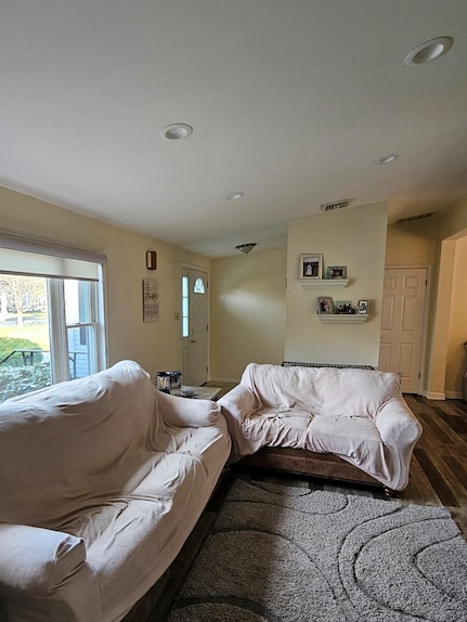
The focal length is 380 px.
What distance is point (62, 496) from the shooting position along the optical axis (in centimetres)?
172

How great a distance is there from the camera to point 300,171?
10.3 feet

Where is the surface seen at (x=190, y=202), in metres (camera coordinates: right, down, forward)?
(-0.40, -0.92, 3.41)

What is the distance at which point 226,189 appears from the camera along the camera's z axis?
3268 millimetres

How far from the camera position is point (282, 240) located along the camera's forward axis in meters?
6.16

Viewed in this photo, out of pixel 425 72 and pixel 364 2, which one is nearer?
pixel 364 2

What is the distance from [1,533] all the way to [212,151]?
229cm

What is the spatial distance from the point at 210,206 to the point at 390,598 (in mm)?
3183

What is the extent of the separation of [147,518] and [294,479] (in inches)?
65.1

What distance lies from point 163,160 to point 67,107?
0.80 metres

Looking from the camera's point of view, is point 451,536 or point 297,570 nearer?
point 297,570

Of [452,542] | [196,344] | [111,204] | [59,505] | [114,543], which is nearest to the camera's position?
[114,543]

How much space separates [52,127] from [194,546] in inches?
90.9

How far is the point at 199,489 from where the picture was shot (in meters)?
2.08

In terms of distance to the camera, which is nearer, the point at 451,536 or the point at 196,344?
the point at 451,536

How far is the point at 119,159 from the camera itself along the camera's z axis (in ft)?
7.72

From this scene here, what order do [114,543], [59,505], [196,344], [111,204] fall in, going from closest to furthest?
[114,543]
[59,505]
[111,204]
[196,344]

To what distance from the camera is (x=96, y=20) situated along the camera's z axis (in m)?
1.30

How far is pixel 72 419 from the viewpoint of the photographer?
6.63ft

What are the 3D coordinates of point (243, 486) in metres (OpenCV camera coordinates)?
(0.07, 1.36, 2.78)

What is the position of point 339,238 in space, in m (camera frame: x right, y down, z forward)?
(1.27, -0.84, 4.84)

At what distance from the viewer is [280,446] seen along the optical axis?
115 inches

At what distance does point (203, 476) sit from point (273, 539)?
553 millimetres
